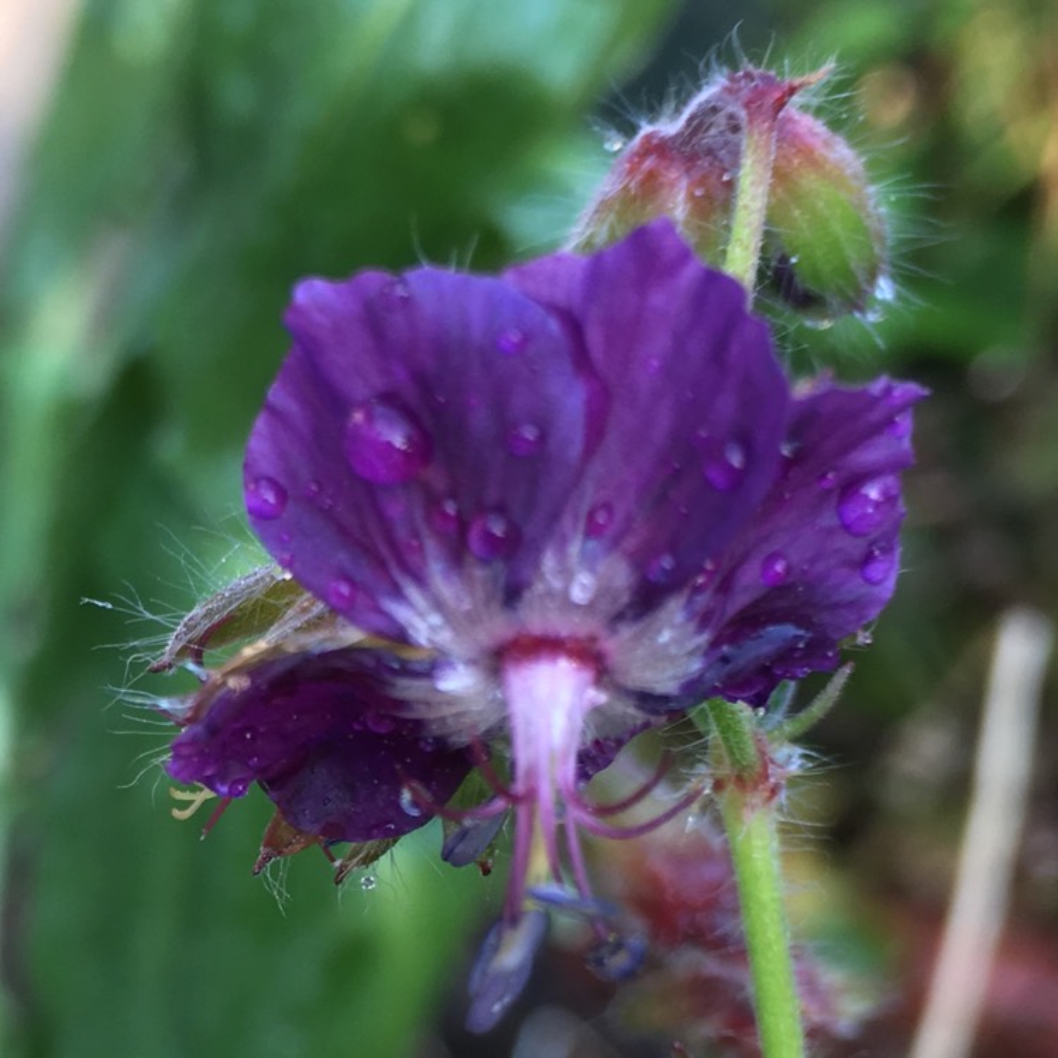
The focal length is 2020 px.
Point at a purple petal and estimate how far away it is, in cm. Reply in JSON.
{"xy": [669, 399], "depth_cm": 5.7}
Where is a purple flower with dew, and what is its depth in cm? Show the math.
Pixel: (542, 549)
Edge pixels: (220, 792), (886, 380)
Size in pixels = sqrt((886 - 220)^2 + (792 - 380)^2) = 783 px
Actual size ≈ 2.3 cm
Distance = focal length * actual size / size in pixels = 2020 * 2.3 / 783 = 5.9 cm
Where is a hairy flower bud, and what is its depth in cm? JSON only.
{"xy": [797, 191], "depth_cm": 6.8}
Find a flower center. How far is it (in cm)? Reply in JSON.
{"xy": [546, 755], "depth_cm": 6.2}
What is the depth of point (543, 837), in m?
0.061
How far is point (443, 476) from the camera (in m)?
0.059
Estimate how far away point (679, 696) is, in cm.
6.2
